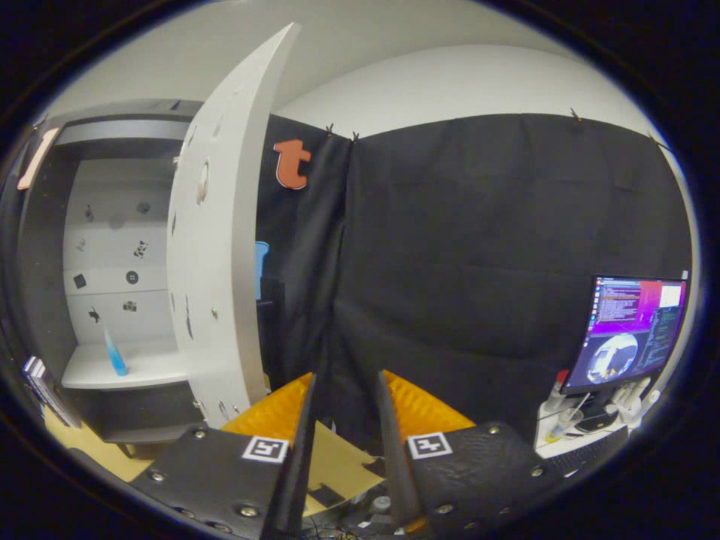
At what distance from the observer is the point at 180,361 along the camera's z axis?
40.7 centimetres

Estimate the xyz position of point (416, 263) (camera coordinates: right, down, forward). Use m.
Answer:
(0.206, -0.028, 0.885)

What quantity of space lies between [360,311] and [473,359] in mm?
522

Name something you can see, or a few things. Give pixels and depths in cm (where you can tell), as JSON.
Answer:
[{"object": "monitor", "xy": [636, 330]}, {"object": "small white table", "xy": [576, 439]}, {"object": "white cabinet", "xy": [117, 256]}, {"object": "tan board", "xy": [335, 465]}, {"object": "black cloth wall", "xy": [478, 262], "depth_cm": 73.1}]

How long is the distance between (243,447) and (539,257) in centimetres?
80.8

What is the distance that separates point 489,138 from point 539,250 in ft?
1.589

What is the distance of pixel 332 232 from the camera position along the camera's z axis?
113.7 cm

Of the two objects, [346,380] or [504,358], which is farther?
[346,380]

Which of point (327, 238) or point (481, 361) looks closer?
point (481, 361)

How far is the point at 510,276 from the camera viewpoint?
26.11 inches

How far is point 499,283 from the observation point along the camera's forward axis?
2.247 feet

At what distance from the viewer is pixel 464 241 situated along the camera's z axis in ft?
2.507

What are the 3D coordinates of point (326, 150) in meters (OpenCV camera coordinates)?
(-0.158, -0.675, 1.074)

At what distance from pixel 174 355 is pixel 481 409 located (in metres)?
0.990

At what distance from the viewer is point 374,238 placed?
1.015 m

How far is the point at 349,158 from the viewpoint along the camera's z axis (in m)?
1.151

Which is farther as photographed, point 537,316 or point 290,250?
point 290,250

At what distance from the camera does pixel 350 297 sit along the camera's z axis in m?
1.091
